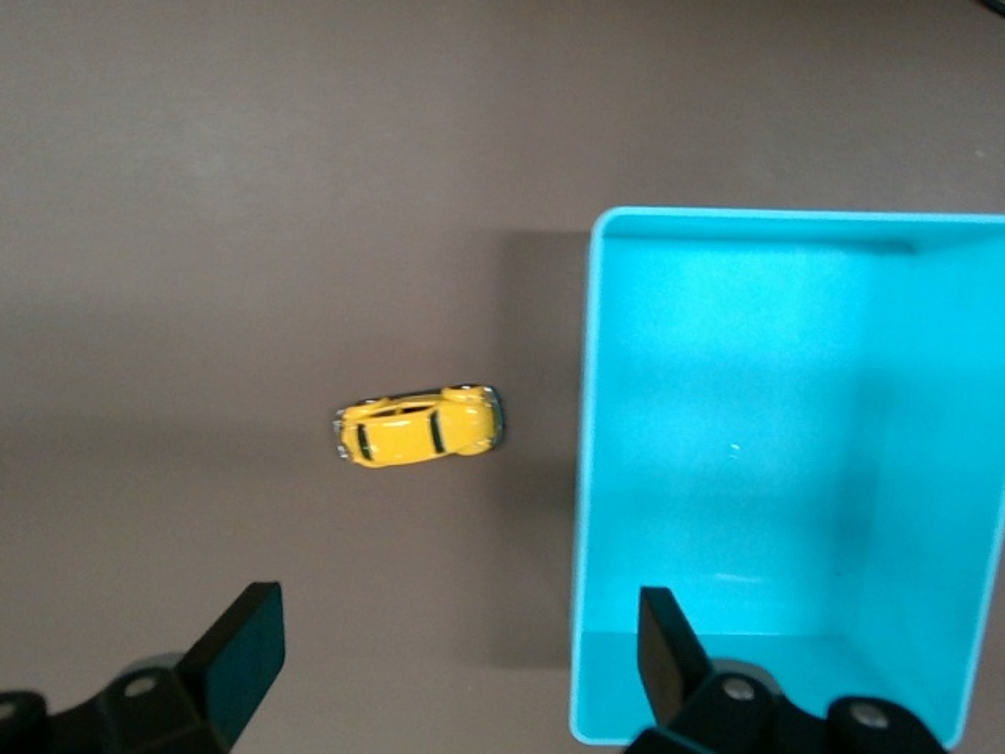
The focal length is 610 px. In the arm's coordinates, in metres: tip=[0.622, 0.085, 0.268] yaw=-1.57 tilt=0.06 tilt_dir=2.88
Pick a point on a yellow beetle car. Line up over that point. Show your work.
Yellow beetle car: at (420, 429)
Going straight down, the gripper lands at: (492, 402)
Gap right in the image ~ -0.047 m
Gap up in the image ~ -0.013 m
Image right, in the arm's axes = (cos(yaw), sin(yaw)) = (cos(-1.57), sin(-1.57)) = (0.001, -1.000)
Image up, in the arm's axes = (-sin(yaw), cos(yaw)) = (1.000, 0.001)
Move = gap right * image right + gap up * image up = -0.047 * (0.001, -1.000) + (-0.013) * (1.000, 0.001) = (-0.013, 0.047) m
Goal = tip + move = (0.622, 0.085) + (-0.013, 0.047) = (0.609, 0.132) m
Distance to move = sqrt((-0.013)**2 + 0.047**2) = 0.049 m
Lined up already (within 0.02 m)? 0.049 >= 0.02, so no
